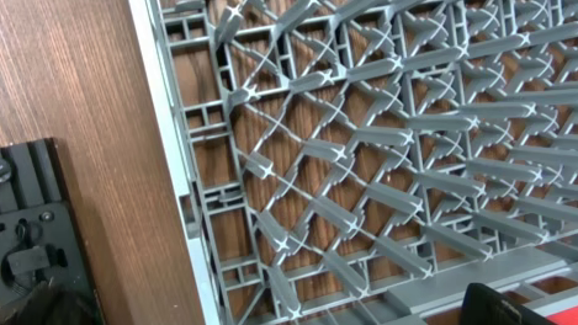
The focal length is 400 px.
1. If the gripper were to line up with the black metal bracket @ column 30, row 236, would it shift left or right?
left
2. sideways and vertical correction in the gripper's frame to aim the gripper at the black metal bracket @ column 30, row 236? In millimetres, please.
185 left; 114 down
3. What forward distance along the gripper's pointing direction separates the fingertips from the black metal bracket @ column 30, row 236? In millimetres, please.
180
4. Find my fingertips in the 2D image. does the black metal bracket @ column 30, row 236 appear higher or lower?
higher
